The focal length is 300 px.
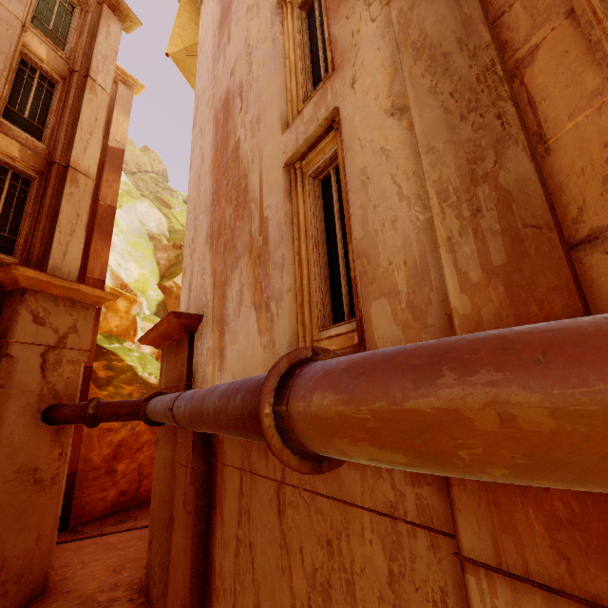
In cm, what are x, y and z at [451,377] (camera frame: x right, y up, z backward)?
(49, -24, -100)

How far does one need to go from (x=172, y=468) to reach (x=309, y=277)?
5503 millimetres

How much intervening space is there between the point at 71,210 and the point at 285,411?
11.0m

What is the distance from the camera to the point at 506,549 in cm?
161

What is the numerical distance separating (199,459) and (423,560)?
4187 mm

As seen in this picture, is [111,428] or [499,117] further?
[111,428]

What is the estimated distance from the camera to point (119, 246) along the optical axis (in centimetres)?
2014

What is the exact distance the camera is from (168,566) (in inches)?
236

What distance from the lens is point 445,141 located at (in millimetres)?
2393

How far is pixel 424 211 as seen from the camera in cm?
264

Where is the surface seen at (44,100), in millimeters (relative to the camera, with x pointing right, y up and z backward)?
(-8347, 6546, -9766)

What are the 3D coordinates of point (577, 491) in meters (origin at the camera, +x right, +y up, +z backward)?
(1.28, -0.88, -1.43)

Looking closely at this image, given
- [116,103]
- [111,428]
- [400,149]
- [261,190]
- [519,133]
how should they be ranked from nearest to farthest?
[519,133] < [400,149] < [261,190] < [111,428] < [116,103]

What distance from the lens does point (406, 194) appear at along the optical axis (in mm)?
2824

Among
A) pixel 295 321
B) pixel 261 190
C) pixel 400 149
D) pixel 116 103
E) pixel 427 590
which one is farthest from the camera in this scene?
pixel 116 103

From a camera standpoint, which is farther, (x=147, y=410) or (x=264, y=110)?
(x=147, y=410)

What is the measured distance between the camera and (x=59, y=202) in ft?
30.0

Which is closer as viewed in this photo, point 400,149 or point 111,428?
point 400,149

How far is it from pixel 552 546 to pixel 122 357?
18.0 m

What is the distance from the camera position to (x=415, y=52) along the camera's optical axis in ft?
9.05

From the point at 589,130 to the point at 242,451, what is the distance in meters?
4.84

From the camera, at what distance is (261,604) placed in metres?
3.58

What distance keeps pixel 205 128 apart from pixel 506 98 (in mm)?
8949
